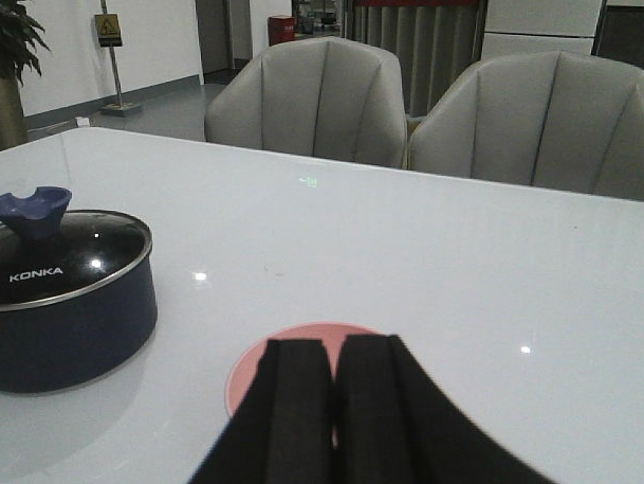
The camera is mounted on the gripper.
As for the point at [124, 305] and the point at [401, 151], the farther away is the point at [401, 151].
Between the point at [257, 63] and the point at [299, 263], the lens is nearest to the point at [299, 263].
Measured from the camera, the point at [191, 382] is 433 mm away.
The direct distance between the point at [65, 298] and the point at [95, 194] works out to 464 mm.
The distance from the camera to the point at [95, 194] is 807 mm.
